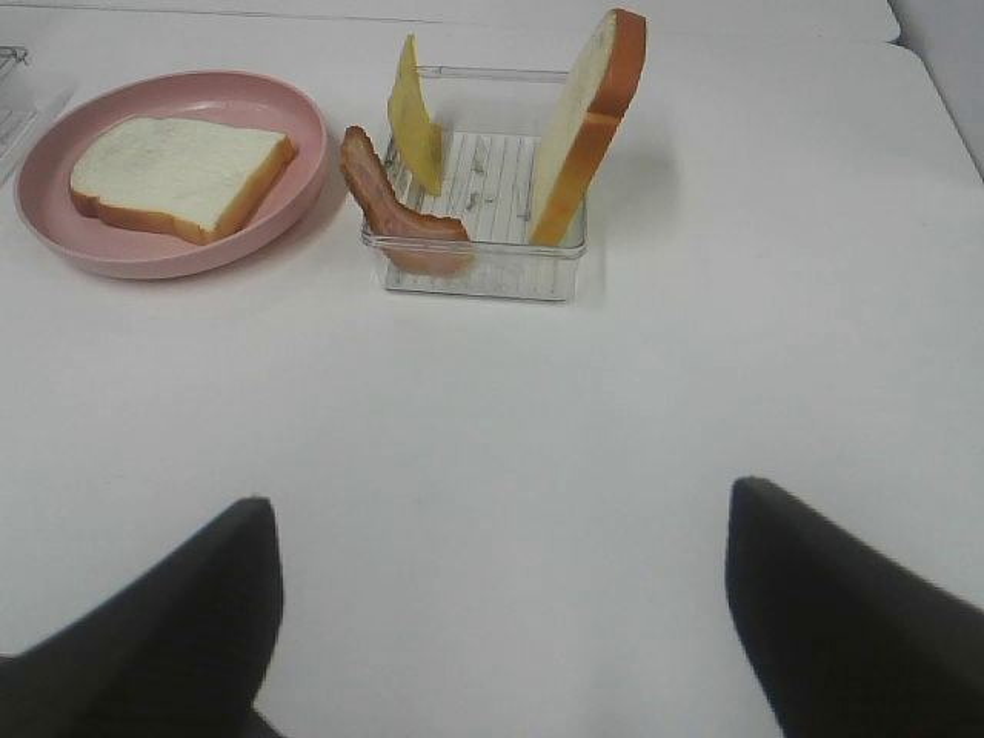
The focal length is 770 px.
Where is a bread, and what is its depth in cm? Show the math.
Pixel: (186, 177)
Endpoints: (75, 163), (267, 192)
Span in pixels = sqrt((267 - 75)**2 + (192 - 163)**2) = 194 px
Physical span ~ 13.7 cm
Distance from the camera = focal length * physical span / span in pixels = 770 * 13.7 / 194 = 54.4 cm
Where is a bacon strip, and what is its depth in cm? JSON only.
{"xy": [388, 216], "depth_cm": 45.6}
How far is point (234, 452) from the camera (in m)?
0.409
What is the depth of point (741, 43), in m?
0.668
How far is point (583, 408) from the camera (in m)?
0.425
